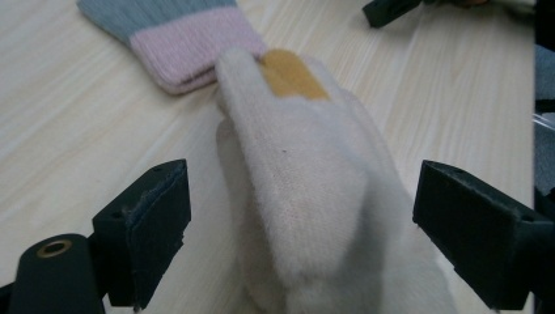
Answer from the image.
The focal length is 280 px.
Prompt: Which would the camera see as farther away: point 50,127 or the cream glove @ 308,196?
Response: Point 50,127.

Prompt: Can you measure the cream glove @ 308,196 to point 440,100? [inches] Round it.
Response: Around 7 in.

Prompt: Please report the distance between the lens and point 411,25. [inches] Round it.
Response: Around 10 in.

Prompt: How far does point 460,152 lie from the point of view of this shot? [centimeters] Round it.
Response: Around 20 cm.

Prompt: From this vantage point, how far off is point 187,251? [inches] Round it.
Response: Around 6 in.

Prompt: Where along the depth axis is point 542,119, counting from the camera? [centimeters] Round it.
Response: Around 121 cm.

